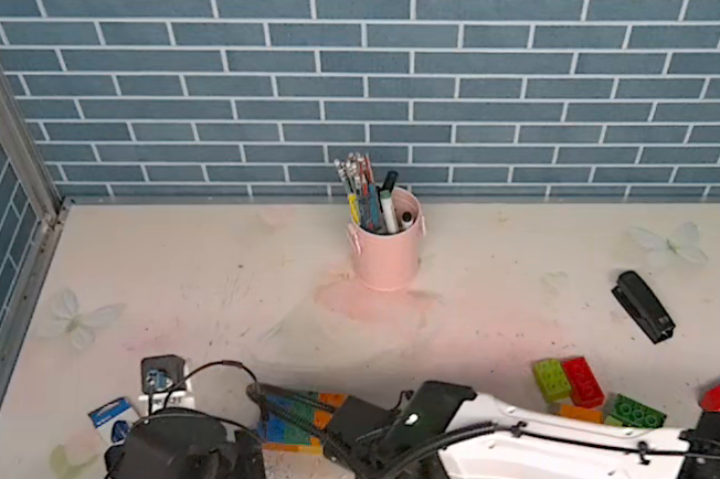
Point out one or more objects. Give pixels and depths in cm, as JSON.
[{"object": "black stapler", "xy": [656, 325], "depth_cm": 106.7}, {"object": "pens in cup", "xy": [380, 216], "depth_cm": 106.9}, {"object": "pink pen cup", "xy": [387, 261], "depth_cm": 108.9}]
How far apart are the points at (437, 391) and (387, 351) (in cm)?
40.7
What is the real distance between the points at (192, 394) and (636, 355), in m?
0.62
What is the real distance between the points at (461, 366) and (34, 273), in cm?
65.5
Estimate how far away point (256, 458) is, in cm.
70.3
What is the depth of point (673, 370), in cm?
104.9
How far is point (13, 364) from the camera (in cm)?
105.5
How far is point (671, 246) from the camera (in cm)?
118.9
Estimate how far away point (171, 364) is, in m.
0.67
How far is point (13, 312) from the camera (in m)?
1.17
